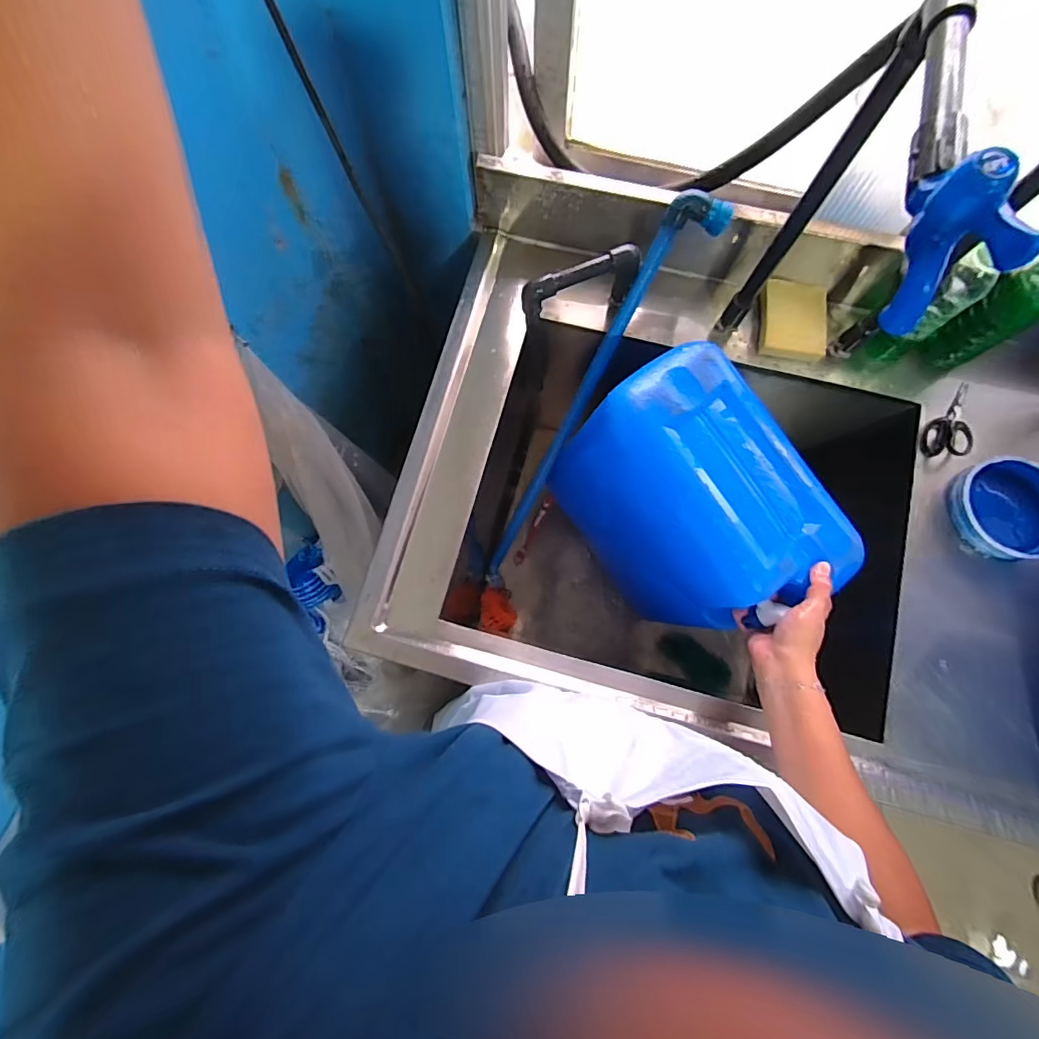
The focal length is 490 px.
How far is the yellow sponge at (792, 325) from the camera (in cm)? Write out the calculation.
Edge pixels: (791, 281), (791, 360)
Real size ≈ 10.3 cm
Size in pixels = 360 - 281 = 79 px
Depth = focal length · real size / size in pixels = 490 · 10.3 / 79 = 63.9 cm
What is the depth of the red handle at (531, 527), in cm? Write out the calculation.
Edge pixels: (550, 497), (514, 564)
Real size ≈ 15.0 cm
Size in pixels = √((550 - 514)² + (564 - 497)²) = 76 px
Depth = focal length · real size / size in pixels = 490 · 15.0 / 76 = 96.7 cm
